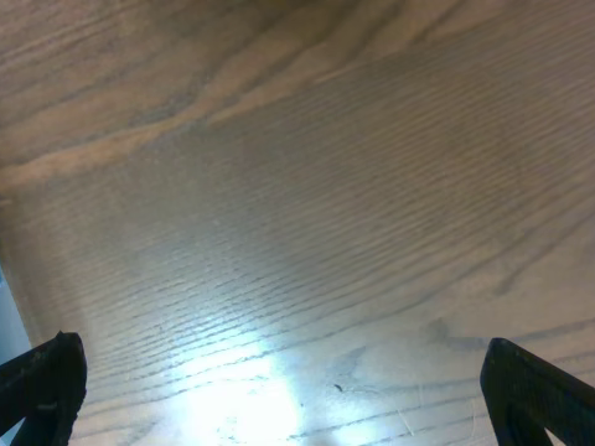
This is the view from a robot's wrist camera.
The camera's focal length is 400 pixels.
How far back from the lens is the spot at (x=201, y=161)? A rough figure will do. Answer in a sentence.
The camera sees the spot at (x=201, y=161) at a depth of 26cm.
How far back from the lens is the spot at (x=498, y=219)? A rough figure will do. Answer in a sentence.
The camera sees the spot at (x=498, y=219) at a depth of 28cm.
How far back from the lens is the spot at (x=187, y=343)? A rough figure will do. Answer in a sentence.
The camera sees the spot at (x=187, y=343) at a depth of 28cm.
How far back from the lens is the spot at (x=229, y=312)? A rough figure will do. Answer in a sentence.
The camera sees the spot at (x=229, y=312) at a depth of 28cm.
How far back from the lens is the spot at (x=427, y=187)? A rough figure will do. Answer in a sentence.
The camera sees the spot at (x=427, y=187) at a depth of 27cm.
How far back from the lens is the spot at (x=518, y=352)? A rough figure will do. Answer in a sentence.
The camera sees the spot at (x=518, y=352) at a depth of 8cm.
